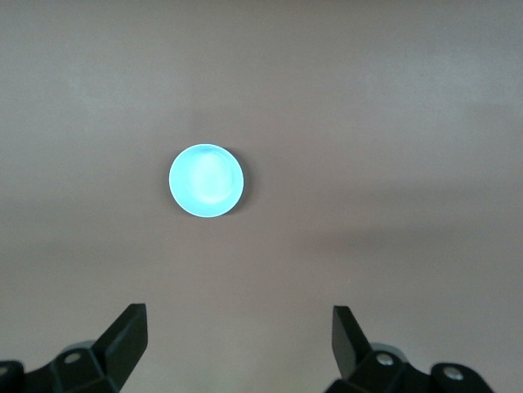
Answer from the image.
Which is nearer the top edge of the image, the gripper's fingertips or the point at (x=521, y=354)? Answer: the gripper's fingertips
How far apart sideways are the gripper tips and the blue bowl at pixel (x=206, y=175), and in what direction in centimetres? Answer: 8.5 cm to the left
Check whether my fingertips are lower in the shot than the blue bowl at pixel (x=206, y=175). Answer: yes
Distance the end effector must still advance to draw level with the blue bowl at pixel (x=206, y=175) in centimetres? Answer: 39.8 cm
